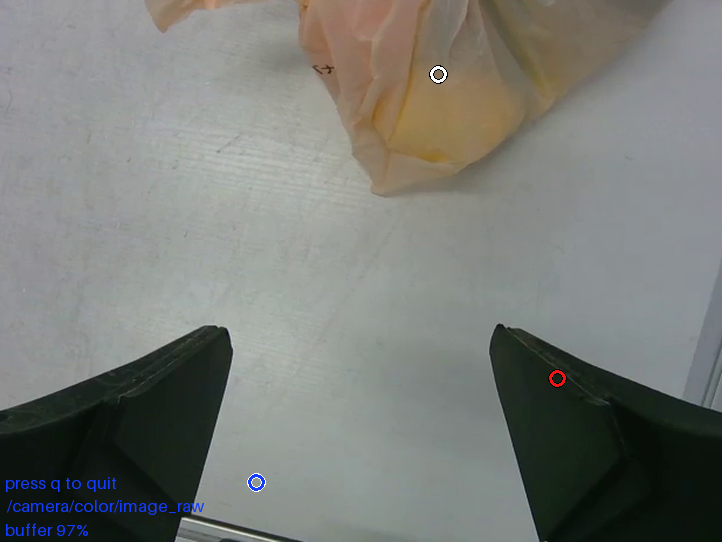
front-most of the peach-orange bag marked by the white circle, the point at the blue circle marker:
peach-orange bag marked by the white circle
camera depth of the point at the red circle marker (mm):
100
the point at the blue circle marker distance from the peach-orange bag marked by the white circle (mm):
327
